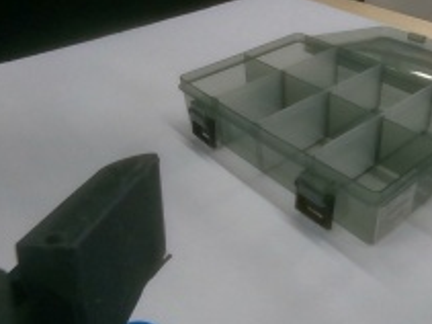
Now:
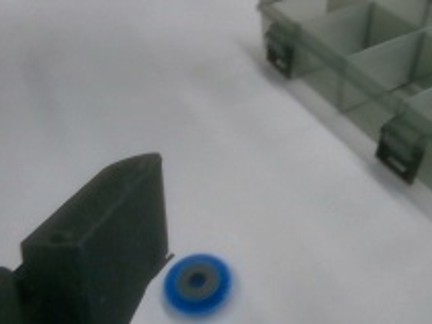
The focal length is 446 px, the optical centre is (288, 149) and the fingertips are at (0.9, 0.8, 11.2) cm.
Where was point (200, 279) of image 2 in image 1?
out of view
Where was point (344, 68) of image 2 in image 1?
[258, 132]
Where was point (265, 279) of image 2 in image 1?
out of view
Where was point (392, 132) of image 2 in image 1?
[304, 183]
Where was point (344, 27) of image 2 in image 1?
[260, 96]
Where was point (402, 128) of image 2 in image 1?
[313, 178]
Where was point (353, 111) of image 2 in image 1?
[273, 170]
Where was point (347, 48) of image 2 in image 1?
[261, 114]
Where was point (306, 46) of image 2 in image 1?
[224, 116]
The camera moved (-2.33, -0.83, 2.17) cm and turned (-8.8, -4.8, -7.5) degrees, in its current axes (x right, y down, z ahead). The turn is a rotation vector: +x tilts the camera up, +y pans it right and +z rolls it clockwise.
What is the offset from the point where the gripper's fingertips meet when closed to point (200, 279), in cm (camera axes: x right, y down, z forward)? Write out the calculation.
Same point in image 1: out of view, so can't triangulate
Estimated depth ≈ 19.4 cm
Right of the camera = (x − centre x) × depth / focal length = (200 − 288) × 19.4 / 446 = -3.8 cm
Down from the camera = (y − centre y) × depth / focal length = (279 − 149) × 19.4 / 446 = 5.7 cm
From the fingertips = (right, down, depth) − fingertips = (-3.8, 5.7, 19.4) − (0.9, 0.8, 11.2) = (-4.7, 4.9, 8.2) cm
Between the fingers? no
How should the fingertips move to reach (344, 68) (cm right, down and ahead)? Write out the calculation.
Same point in image 1: (258, 132)
Lens distortion: small
Corrected for the turn = (258, 132) rotated by (8.8, 4.8, 7.5) degrees = (302, 61)
Parallax in x = 302 − 344 = -42 px
Pixels from centre = 302 − 288 = 14 px
Depth = (focal length × move right − pixels from centre × move ahead) / parallax = (446 × (-2.33) − 14 × 2.17) / (-42) = (-1039.18 − 30.38) / (-42) = -1069.56 / (-42) = 25.5 cm
Right of the camera = (x − centre x) × depth / focal length = (344 − 288) × 25.5 / 446 = 3.2 cm
Down from the camera = (y − centre y) × depth / focal length = (68 − 149) × 25.5 / 446 = -4.6 cm
From the fingertips = (right, down, depth) − fingertips = (3.2, -4.6, 25.5) − (0.9, 0.8, 11.2) = (2.3, -5.4, 14.3) cm
Between the fingers? no
